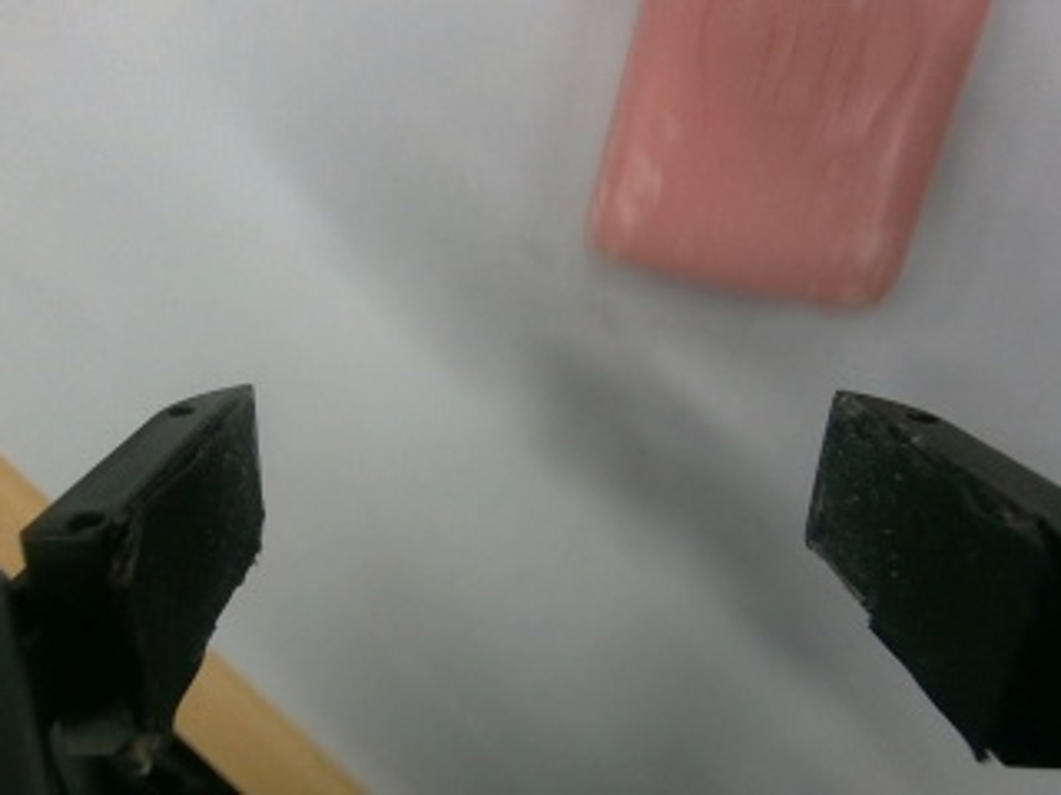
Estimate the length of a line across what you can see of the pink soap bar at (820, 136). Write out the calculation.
Physical size ≈ 5.2 cm
Opposite edges: (620, 86), (935, 165)
Size in pixels = √((935 − 620)² + (165 − 86)²) = 325 px
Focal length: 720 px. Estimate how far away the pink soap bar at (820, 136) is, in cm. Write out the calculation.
Depth = focal length × physical size / size in pixels = 720 × 5.2 / 325 = 11.5 cm
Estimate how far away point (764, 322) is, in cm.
14.9
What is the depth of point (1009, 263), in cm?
14.0
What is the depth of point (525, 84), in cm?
14.7
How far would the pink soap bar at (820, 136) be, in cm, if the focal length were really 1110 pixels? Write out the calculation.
Depth = focal length × physical size / size in pixels = 1110 × 5.2 / 325 = 17.8 cm
